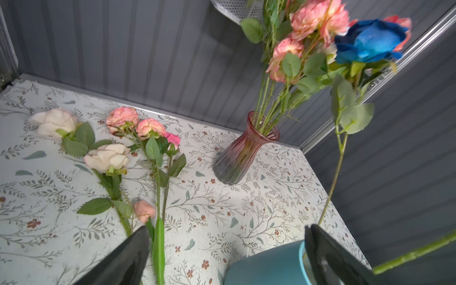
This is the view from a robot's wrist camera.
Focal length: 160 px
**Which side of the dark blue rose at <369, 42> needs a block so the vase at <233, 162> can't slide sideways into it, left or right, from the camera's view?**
left

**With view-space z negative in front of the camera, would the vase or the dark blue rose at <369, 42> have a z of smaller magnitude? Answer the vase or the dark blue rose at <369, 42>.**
the dark blue rose

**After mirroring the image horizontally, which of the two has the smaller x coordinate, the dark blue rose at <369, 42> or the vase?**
the dark blue rose

